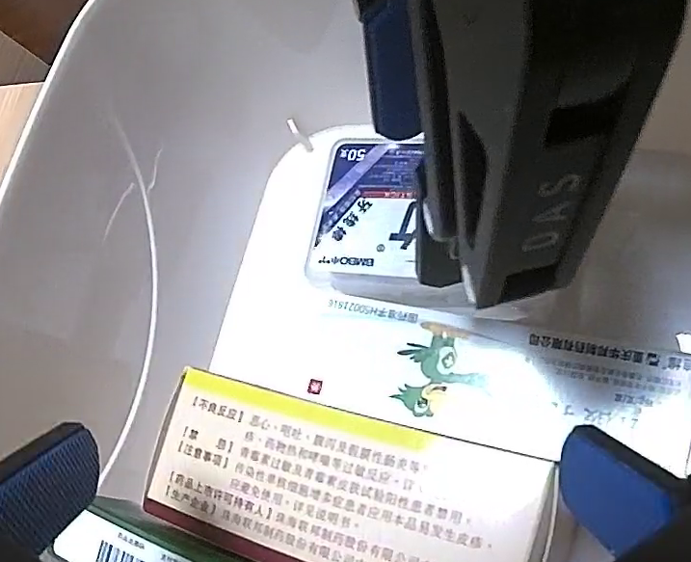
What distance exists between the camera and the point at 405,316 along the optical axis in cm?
21.3

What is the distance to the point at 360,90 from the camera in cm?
25.7

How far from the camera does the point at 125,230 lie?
230mm

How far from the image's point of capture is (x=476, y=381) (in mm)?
197

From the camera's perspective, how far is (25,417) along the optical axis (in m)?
0.204

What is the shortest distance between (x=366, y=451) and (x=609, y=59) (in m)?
0.109

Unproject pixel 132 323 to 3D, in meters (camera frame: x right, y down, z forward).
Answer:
(-0.071, 0.014, 0.235)

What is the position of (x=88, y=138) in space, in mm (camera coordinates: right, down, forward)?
(-81, -45, 214)

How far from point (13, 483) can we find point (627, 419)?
0.147 m

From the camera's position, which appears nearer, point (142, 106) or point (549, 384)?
point (549, 384)

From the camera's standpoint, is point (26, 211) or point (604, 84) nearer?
point (604, 84)

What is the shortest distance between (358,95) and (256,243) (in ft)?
0.218

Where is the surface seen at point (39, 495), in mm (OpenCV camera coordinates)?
(-50, 36, 107)

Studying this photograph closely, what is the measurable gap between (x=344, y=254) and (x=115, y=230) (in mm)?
75

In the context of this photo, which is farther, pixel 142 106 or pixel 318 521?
pixel 142 106

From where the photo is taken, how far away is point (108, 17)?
20.7cm

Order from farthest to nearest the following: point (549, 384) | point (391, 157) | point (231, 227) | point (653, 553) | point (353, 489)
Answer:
point (231, 227)
point (391, 157)
point (549, 384)
point (353, 489)
point (653, 553)

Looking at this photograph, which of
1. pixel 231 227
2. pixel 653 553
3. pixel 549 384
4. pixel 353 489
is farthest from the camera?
pixel 231 227

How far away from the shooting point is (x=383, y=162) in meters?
0.228

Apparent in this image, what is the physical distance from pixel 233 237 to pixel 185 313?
0.034 m

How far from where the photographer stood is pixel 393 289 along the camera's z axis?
217 mm

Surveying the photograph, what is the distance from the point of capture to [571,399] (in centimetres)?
18.5

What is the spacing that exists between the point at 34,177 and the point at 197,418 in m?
0.089
